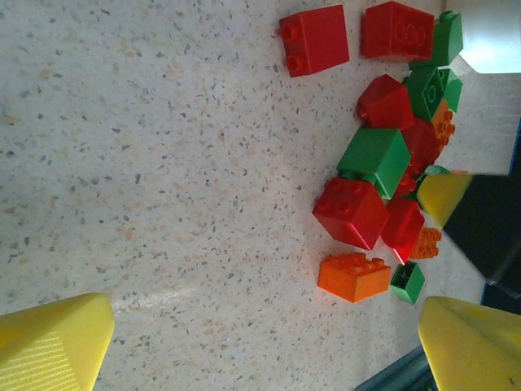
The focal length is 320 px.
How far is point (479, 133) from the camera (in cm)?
42.1
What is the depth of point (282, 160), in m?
0.19
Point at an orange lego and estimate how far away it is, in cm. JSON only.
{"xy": [353, 277], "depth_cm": 21.2}
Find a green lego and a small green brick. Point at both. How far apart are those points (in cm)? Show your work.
Green lego: pixel (377, 156), depth ~ 21.1 cm
Small green brick: pixel (424, 85), depth ~ 24.8 cm
Difference across the image ~ 8.0 cm
Depth difference = 24.8 - 21.1 = 3.7 cm
Straight-line distance = sqrt(difference across the image**2 + depth difference**2) = sqrt(8.0**2 + 3.7**2) = 8.8 cm
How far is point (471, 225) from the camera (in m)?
0.17
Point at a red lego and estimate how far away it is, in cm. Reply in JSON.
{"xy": [313, 36], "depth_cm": 17.1}
